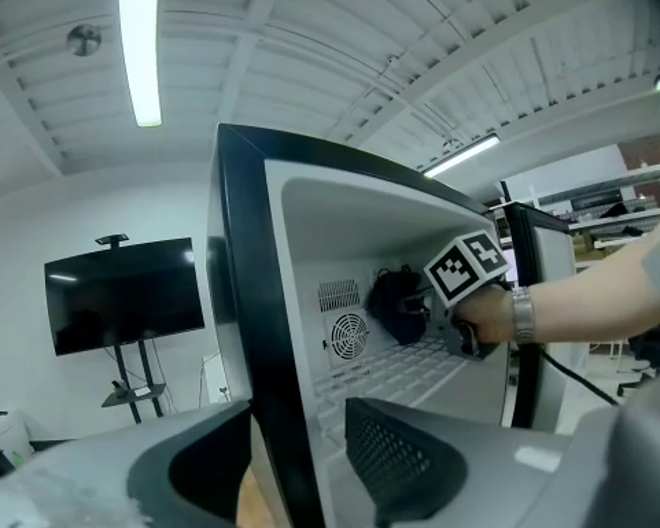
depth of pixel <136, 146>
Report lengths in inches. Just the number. 57.4
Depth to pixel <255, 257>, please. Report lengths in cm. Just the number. 8.5
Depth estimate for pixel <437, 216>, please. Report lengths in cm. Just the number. 21.9
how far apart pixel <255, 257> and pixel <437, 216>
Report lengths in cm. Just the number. 20.5
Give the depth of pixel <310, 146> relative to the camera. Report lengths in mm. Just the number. 114
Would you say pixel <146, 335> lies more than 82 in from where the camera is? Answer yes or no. No
